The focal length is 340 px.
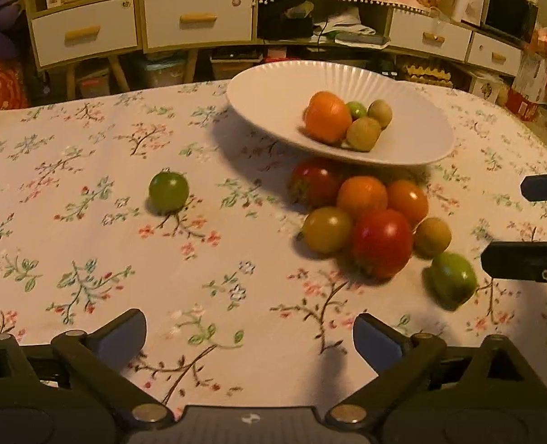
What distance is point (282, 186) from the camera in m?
0.253

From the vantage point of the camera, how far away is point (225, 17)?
96.9 cm

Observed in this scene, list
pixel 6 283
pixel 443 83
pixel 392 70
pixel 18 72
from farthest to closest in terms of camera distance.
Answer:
pixel 443 83
pixel 392 70
pixel 18 72
pixel 6 283

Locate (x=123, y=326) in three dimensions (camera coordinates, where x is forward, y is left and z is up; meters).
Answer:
(0.117, 0.058, -0.040)

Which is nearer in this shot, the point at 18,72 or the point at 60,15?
the point at 60,15

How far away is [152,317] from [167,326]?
0.011 meters

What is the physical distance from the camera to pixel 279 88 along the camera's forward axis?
326 millimetres

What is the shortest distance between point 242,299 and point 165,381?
0.061 meters

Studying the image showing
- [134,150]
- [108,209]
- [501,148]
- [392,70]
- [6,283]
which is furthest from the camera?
[392,70]

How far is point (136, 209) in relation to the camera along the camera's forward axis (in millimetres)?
221

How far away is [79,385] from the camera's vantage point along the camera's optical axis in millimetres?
64

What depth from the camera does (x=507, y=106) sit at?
4.926ft

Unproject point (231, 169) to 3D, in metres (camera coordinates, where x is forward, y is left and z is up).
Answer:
(0.260, 0.033, 0.041)

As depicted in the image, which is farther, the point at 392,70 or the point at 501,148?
the point at 392,70

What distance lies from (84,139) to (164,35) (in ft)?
2.882

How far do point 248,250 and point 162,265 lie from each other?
5.3cm

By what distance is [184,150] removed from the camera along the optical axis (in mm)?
274

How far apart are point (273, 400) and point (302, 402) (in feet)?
0.045

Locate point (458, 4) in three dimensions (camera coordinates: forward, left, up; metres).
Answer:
(1.097, -0.836, 0.969)

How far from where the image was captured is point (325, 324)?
0.174 metres

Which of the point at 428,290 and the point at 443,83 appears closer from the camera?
the point at 428,290

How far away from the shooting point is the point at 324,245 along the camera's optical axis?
0.200 metres

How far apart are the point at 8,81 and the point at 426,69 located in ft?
5.656
